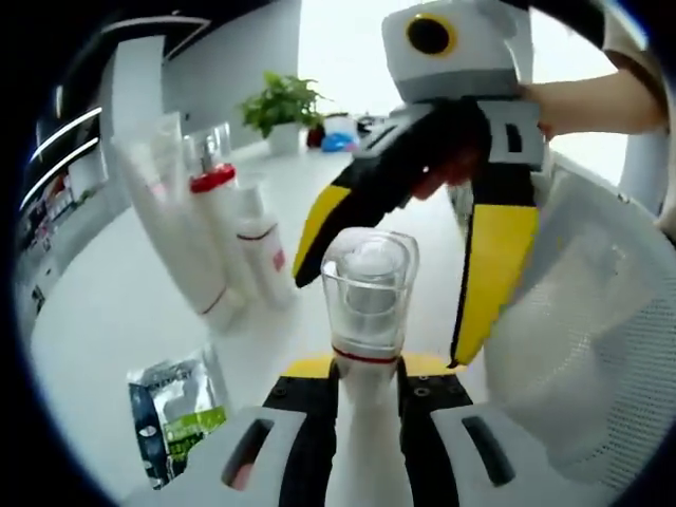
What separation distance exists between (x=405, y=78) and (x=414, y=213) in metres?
0.265

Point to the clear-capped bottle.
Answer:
(367, 301)

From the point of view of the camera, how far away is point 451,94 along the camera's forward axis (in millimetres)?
93

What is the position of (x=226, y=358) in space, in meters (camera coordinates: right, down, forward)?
(-0.113, 0.083, 0.152)

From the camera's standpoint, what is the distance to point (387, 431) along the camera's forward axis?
11.6 centimetres

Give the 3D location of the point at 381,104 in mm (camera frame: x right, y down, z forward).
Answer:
(209, -1470, 1742)

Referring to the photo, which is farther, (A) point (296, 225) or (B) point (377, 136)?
(A) point (296, 225)

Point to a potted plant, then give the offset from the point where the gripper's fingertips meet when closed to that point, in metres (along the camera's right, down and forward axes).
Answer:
(277,106), offset (-0.313, -0.638, 0.544)

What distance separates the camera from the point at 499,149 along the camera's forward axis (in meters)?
0.069

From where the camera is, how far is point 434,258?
0.262 metres

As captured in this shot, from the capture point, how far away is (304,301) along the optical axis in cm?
20.9

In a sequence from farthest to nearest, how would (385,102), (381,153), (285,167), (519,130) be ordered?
(385,102), (285,167), (381,153), (519,130)

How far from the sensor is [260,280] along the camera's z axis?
0.553 feet

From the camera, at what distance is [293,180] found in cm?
50.6

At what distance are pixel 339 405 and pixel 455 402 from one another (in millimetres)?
99

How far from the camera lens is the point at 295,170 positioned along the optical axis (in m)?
0.579

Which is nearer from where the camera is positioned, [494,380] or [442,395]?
[442,395]

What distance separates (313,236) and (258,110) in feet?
2.929

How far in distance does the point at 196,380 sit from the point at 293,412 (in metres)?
0.139
